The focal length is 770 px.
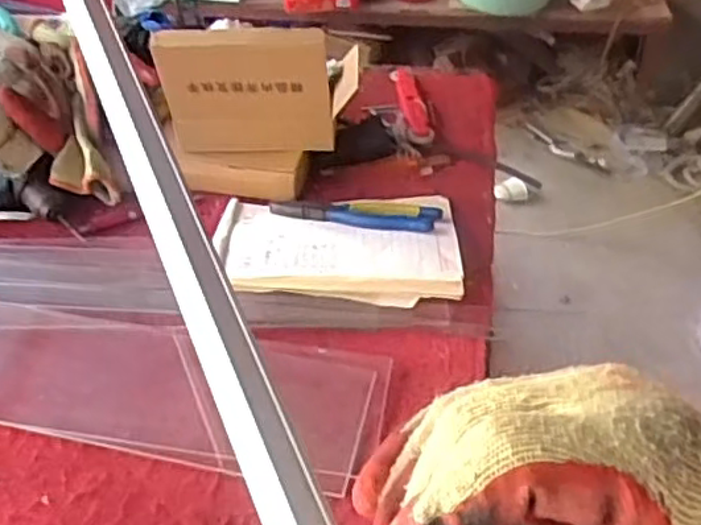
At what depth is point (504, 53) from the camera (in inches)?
110.53

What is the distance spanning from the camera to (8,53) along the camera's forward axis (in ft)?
3.082

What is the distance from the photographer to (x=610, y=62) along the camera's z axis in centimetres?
263.5

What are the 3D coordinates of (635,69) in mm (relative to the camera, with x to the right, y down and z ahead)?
(969, -657, 2624)

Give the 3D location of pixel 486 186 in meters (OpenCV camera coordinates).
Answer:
(0.166, -0.093, 0.943)

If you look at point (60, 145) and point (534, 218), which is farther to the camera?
point (534, 218)

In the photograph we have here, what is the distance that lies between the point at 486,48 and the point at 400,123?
1856 mm

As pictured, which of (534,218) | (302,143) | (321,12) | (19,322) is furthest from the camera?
(321,12)

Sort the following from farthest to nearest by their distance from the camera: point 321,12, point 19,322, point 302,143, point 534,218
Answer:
point 321,12 → point 534,218 → point 302,143 → point 19,322

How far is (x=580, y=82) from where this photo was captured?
2.621 m

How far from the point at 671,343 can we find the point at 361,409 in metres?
1.447

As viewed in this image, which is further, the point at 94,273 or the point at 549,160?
the point at 549,160

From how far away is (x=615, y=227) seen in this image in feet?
7.039

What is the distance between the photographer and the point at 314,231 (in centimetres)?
84.0

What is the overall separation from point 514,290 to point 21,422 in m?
1.481

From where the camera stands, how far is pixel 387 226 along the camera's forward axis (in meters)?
0.841

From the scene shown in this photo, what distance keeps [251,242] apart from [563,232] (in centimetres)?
146.5

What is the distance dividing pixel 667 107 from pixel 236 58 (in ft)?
7.120

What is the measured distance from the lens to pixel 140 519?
631 mm

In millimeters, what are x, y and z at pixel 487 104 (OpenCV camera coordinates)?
(183, -211, 1031)

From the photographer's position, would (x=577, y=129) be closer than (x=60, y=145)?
No

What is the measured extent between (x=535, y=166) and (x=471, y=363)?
67.15 inches

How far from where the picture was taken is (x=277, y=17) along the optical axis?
246.2 cm
